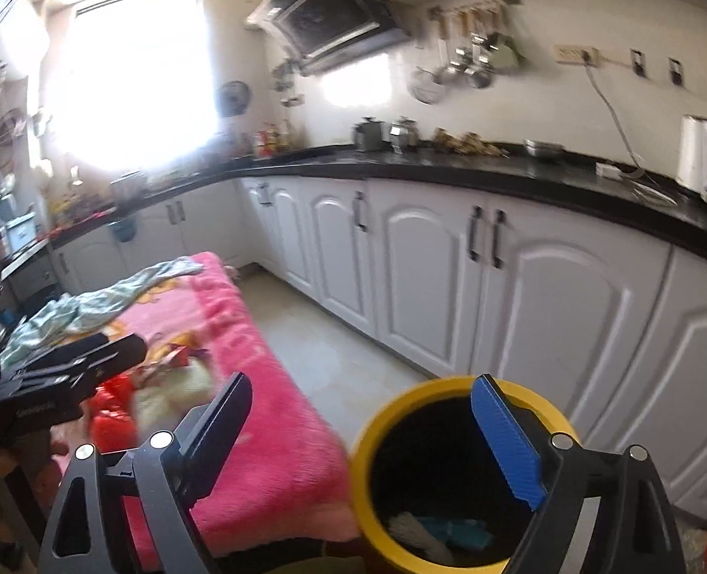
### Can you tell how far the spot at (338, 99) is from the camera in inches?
Approx. 61.3 inches

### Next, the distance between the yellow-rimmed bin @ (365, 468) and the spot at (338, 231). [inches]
Approx. 34.2 inches

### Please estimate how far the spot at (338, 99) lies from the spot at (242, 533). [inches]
Approx. 74.9 inches

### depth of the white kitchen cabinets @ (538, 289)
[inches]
Approx. 21.3 inches

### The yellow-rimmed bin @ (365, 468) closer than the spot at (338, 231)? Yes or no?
Yes

